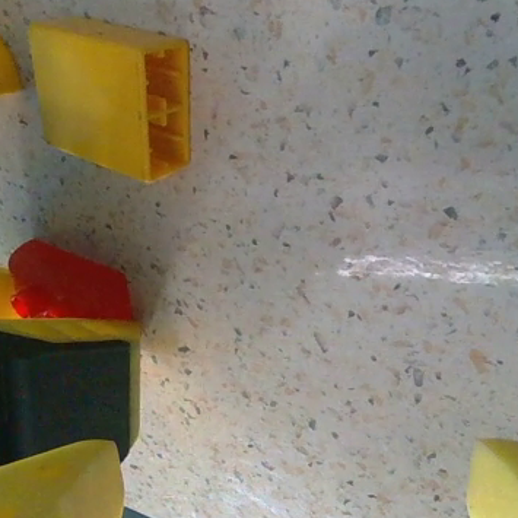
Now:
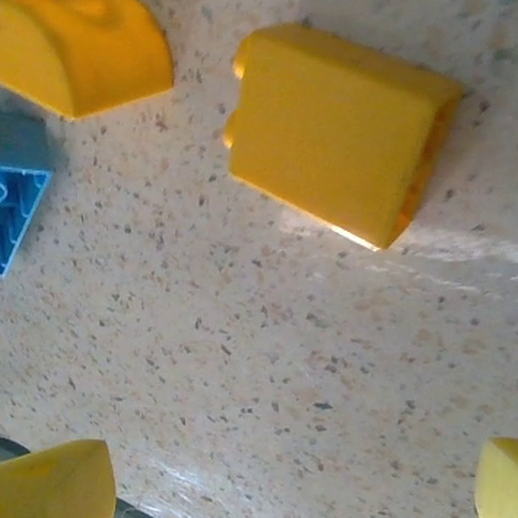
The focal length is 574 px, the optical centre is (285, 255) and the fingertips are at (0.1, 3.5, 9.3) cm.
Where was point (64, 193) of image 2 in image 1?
out of view
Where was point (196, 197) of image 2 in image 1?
[58, 178]
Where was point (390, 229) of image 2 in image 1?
[148, 164]
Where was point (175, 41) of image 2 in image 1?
[15, 50]
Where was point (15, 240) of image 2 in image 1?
out of view
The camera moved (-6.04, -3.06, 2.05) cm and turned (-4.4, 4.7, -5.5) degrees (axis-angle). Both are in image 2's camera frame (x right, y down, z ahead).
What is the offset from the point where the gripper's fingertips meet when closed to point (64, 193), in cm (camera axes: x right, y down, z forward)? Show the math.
In image 1: out of view, so can't triangulate
Depth ≈ 18.3 cm
Right of the camera = (x − centre x) × depth ÷ focal length = (64 − 285) × 18.3 ÷ 574 = -7.0 cm
Down from the camera = (y − centre y) × depth ÷ focal length = (193 − 255) × 18.3 ÷ 574 = -2.0 cm
From the fingertips = (right, down, depth) − fingertips = (-7.0, -2.0, 18.3) − (0.1, 3.5, 9.3) = (-7.1, -5.5, 9.0) cm
Is that point where the fingertips would close? no
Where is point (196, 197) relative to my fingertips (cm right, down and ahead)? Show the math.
In image 1: (58, 178)
Lens distortion: small
Without the rotation = (58, 178) rotated by (4.4, -4.7, 5.5) degrees = (9, 104)
Parallax in x = 9 − 196 = -187 px
Pixels from centre = 9 − 285 = -276 px
Depth = (focal length × move right − pixels from centre × move ahead) ÷ parallax = (574 × (-6.04) − (-276) × 2.05) ÷ (-187) = (-3466.96 − (-565.8)) ÷ (-187) = -2901.16 ÷ (-187) = 15.5 cm
Right of the camera = (x − centre x) × depth ÷ focal length = (196 − 285) × 15.5 ÷ 574 = -2.4 cm
Down from the camera = (y − centre y) × depth ÷ focal length = (197 − 255) × 15.5 ÷ 574 = -1.6 cm
From the fingertips = (right, down, depth) − fingertips = (-2.4, -1.6, 15.5) − (0.1, 3.5, 9.3) = (-2.5, -5.1, 6.2) cm
Is that point where the fingertips would close? no
